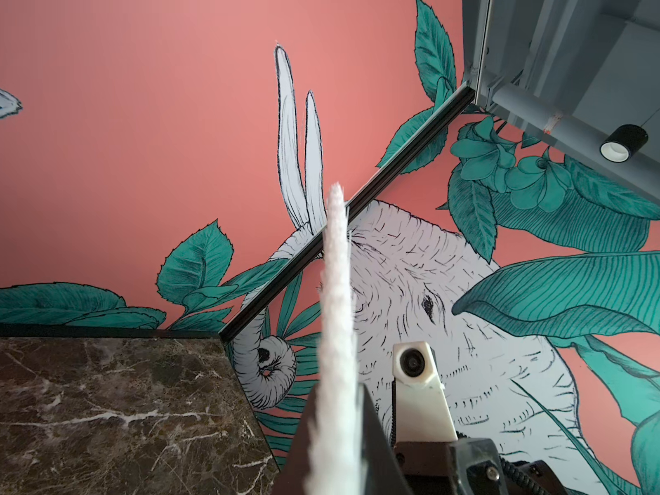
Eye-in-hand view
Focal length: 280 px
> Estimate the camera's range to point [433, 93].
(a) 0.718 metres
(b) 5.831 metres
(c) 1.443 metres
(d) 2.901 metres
a
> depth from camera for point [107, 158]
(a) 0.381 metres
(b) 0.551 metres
a
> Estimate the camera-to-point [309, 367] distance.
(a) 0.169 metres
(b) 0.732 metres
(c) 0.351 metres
b
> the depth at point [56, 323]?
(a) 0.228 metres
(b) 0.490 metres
b
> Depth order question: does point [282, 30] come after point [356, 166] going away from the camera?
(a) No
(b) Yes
a
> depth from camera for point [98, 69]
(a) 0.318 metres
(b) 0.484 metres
a
